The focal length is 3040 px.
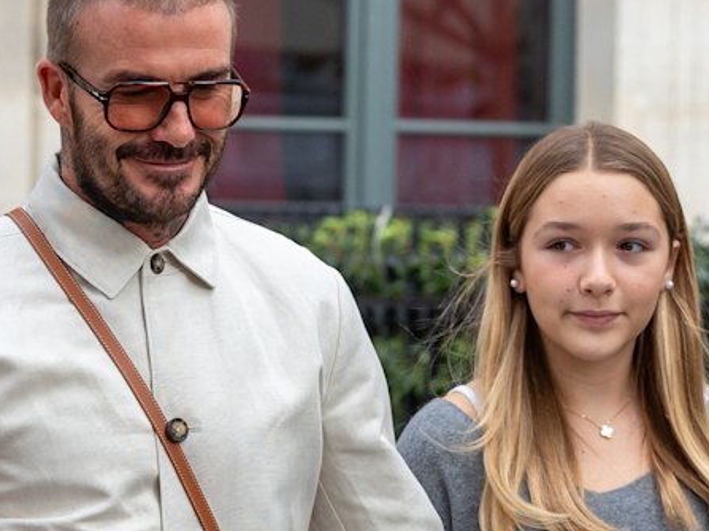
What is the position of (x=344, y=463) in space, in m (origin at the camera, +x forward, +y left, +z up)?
(4.58, 0.01, -0.30)

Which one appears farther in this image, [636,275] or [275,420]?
[636,275]

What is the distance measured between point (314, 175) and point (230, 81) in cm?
990

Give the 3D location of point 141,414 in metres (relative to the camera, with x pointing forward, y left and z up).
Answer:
(4.18, 0.29, -0.21)

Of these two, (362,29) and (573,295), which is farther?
(362,29)

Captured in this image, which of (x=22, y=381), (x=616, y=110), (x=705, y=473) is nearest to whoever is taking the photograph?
(x=22, y=381)

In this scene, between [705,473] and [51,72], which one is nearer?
[51,72]

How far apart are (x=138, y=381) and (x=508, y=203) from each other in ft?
6.03

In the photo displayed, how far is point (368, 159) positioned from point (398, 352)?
4.31 meters

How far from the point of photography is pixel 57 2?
424 cm

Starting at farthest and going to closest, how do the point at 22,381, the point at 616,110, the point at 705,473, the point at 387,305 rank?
the point at 616,110 > the point at 387,305 > the point at 705,473 > the point at 22,381

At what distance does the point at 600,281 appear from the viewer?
561 cm

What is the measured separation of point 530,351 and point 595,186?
40cm

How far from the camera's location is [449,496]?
5610mm

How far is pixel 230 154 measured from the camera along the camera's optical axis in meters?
13.9

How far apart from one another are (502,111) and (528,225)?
8525 mm

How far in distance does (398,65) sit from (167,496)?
9929 millimetres

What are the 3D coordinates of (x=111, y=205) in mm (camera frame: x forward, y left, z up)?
(4301, 343, 85)

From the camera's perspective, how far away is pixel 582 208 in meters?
5.72

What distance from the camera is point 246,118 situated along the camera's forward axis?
13743 mm

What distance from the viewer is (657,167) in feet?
19.2

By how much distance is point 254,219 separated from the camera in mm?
12603

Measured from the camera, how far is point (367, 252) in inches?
407
